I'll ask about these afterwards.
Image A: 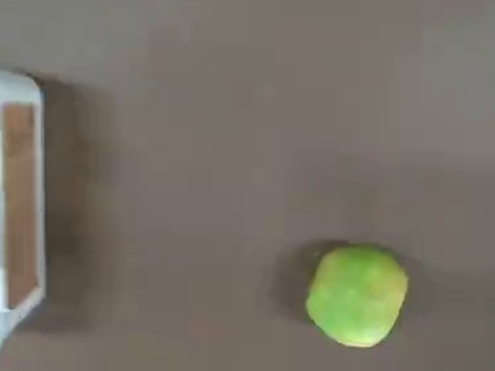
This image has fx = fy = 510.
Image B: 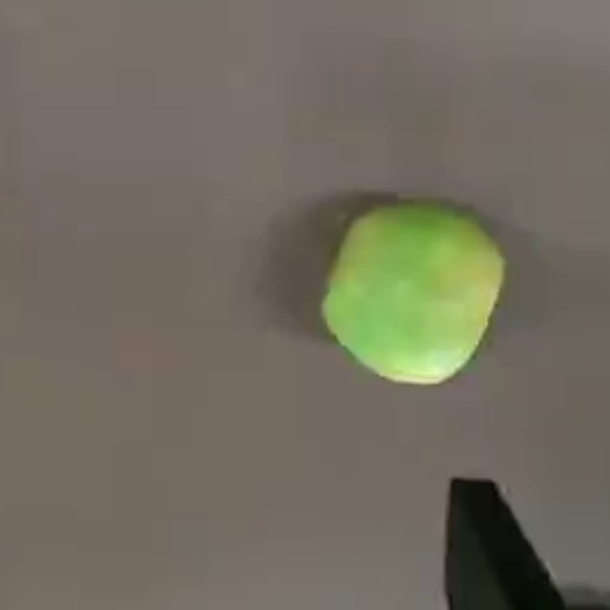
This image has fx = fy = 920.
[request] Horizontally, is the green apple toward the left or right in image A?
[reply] right
